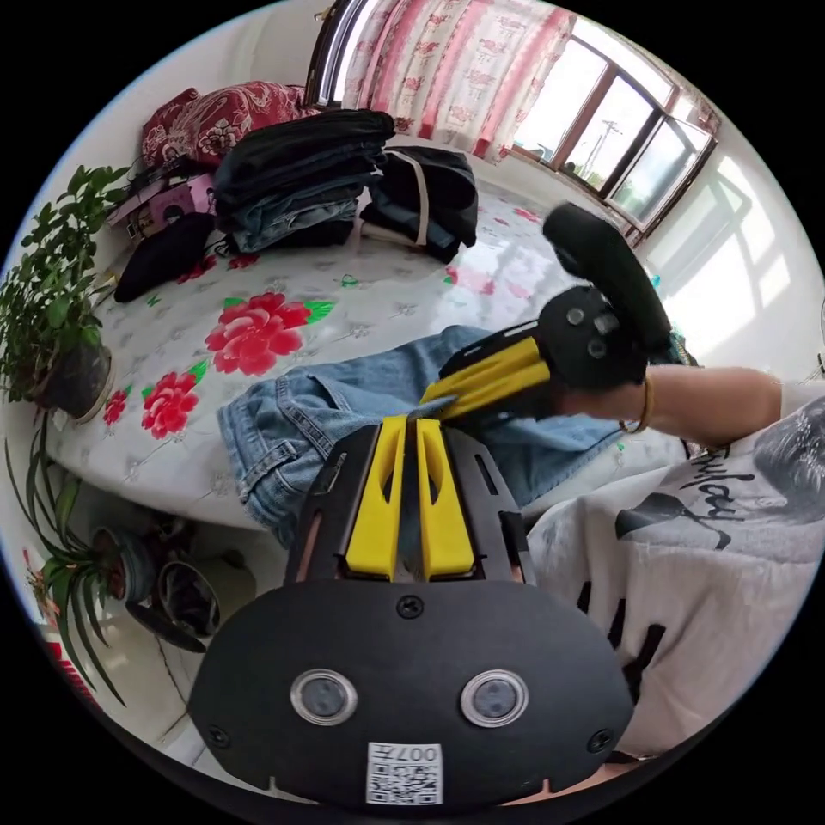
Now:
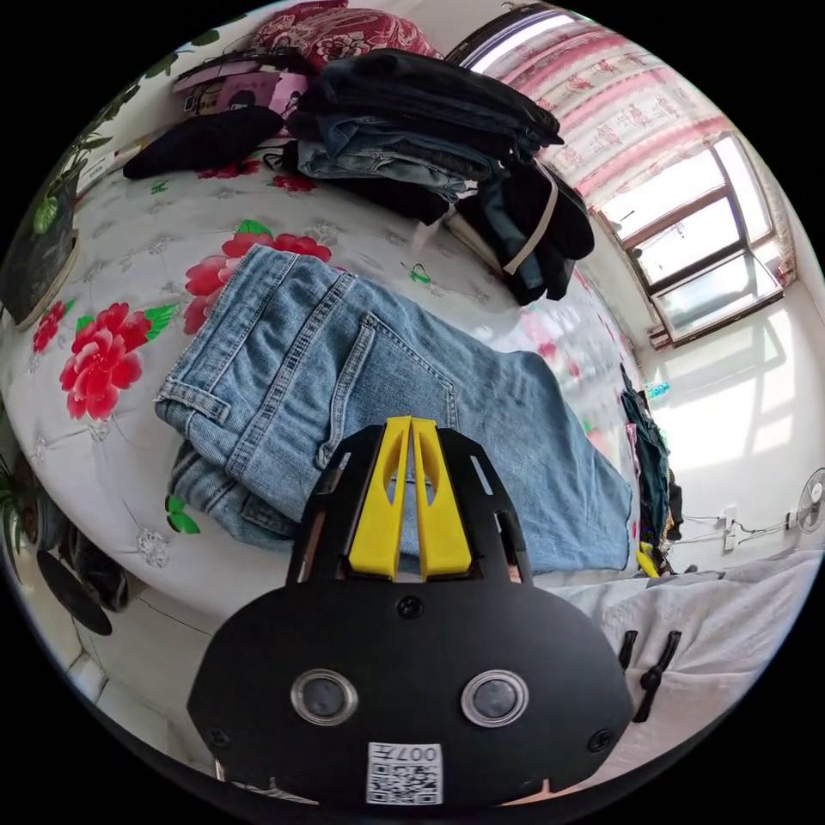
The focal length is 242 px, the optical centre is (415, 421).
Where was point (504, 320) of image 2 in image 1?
[433, 283]
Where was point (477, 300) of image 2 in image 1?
[400, 277]
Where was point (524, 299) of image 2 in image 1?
[446, 257]
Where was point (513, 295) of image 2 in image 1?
[436, 258]
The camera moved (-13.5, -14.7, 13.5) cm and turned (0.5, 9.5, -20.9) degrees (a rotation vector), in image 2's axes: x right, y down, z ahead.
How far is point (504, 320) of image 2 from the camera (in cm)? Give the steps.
In image 1: (433, 283)
Lens distortion: too large to triangulate
Depth by eye ~ 53.7 cm
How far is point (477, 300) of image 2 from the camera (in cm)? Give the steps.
In image 1: (400, 277)
Lens distortion: too large to triangulate
Depth by eye ~ 49.9 cm
